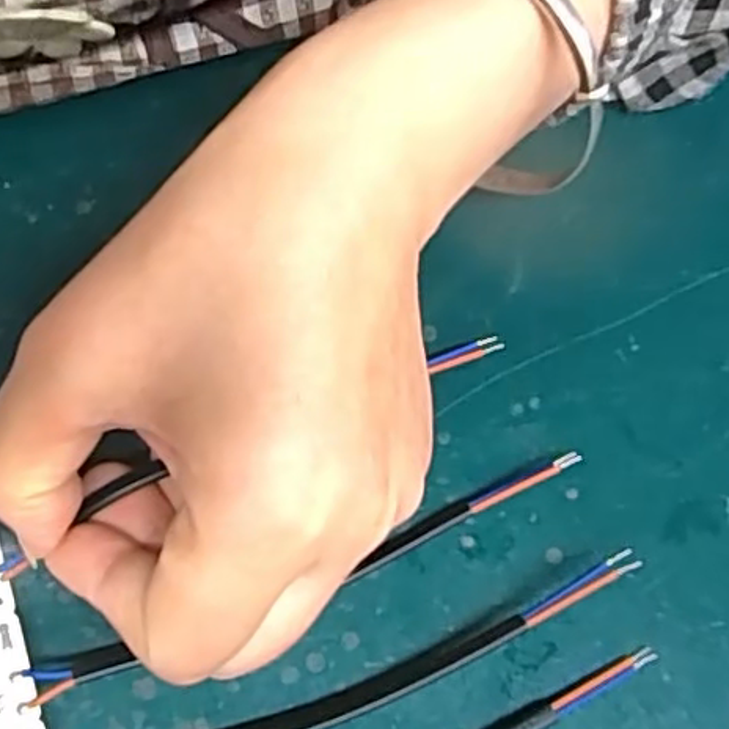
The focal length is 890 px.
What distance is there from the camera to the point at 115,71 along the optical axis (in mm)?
293

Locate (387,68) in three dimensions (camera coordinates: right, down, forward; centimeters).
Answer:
(0.4, -5.9, 19.0)

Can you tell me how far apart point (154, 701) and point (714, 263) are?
190mm

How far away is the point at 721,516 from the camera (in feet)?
0.77

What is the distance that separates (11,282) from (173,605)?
0.392 feet

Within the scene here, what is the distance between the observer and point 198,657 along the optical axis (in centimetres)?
16.7

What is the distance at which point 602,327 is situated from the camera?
25.3 centimetres

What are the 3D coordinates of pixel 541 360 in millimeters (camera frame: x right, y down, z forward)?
(46, 0, 247)

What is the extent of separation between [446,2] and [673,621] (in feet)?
0.50

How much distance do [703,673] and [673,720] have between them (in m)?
0.01

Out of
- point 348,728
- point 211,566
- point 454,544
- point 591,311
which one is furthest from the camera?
point 591,311

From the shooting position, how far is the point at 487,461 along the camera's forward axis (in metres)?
0.23

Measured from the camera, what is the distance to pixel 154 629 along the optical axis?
0.546 feet

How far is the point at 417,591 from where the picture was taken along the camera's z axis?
21.8cm

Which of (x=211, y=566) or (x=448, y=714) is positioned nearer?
(x=211, y=566)

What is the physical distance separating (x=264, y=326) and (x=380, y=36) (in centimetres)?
6.9

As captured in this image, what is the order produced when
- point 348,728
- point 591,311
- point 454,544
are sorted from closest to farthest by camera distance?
point 348,728
point 454,544
point 591,311

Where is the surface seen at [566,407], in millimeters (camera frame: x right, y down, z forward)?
(52, 12, 242)

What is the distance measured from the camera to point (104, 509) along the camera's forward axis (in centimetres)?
19.9

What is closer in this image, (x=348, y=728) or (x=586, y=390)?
(x=348, y=728)

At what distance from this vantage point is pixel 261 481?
0.508 ft

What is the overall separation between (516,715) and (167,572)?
0.10 m
